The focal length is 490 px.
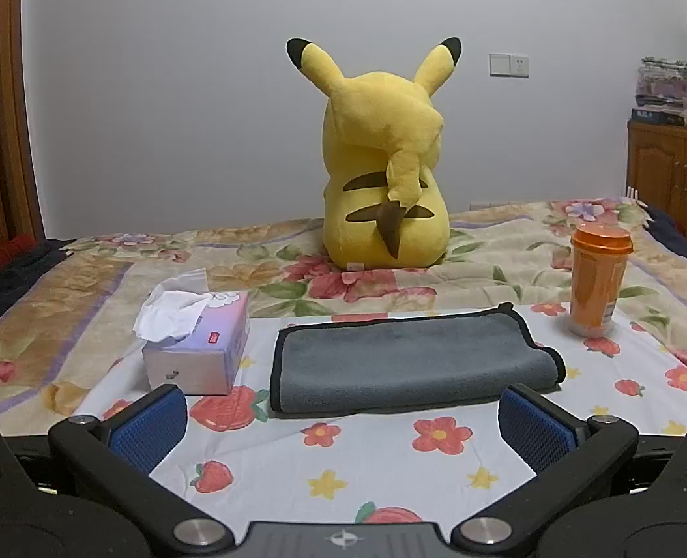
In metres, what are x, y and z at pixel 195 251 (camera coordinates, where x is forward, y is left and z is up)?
(1.006, 0.315, 0.057)

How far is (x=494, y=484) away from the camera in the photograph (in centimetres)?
34.9

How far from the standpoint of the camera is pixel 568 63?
171.0 cm

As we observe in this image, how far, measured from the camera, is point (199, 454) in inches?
15.54

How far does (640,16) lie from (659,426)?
6.760 ft

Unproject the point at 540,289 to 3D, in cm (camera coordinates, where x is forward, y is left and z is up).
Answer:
(75.2, -32.2, -1.7)

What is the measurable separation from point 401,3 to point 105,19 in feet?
3.763

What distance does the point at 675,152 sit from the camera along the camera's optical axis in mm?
1510

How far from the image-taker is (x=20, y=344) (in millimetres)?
570

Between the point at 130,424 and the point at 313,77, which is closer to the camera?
the point at 130,424

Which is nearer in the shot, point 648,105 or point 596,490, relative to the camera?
point 596,490

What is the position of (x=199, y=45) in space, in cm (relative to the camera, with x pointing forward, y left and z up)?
(161.4, 54.1, 87.1)

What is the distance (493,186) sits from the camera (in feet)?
6.222

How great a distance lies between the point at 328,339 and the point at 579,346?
31.0 cm

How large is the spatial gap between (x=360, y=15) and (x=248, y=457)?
168.0 cm

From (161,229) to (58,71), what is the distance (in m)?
0.807

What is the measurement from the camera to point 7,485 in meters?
0.060

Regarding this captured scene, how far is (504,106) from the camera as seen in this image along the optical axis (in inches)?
69.95

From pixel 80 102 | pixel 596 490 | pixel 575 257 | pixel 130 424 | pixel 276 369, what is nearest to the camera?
pixel 596 490

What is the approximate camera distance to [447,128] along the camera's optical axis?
1.804 metres

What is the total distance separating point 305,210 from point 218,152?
0.406 meters

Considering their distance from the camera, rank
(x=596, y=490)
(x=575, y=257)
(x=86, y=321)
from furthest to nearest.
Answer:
1. (x=86, y=321)
2. (x=575, y=257)
3. (x=596, y=490)

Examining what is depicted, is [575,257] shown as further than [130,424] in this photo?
Yes
